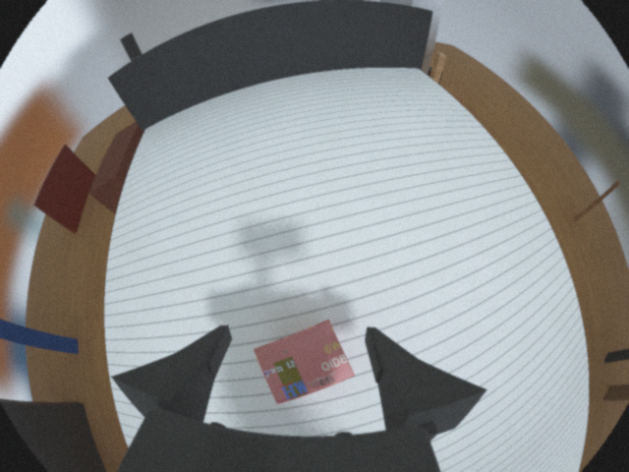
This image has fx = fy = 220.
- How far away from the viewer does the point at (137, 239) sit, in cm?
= 27.2
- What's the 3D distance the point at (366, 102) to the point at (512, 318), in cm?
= 43.1
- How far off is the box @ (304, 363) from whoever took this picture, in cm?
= 14.5
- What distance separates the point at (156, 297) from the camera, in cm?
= 23.2
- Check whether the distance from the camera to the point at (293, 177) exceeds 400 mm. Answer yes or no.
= No
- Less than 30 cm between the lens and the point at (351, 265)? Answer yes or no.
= Yes
